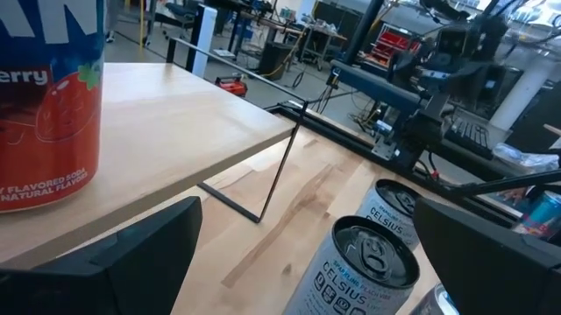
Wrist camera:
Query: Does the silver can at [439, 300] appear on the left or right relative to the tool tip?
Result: Right
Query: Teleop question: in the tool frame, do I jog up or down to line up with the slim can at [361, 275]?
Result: Down
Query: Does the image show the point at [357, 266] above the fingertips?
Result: No
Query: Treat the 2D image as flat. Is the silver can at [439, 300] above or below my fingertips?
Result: Below
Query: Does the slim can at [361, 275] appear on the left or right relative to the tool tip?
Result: Right
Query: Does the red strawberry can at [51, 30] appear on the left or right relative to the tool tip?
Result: Left
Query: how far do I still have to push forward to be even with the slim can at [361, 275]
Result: 1.8 centimetres
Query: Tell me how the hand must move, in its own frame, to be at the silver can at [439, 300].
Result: Right: 9.0 centimetres / down: 9.1 centimetres / forward: 4.3 centimetres
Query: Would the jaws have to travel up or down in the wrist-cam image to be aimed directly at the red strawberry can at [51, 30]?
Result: Up
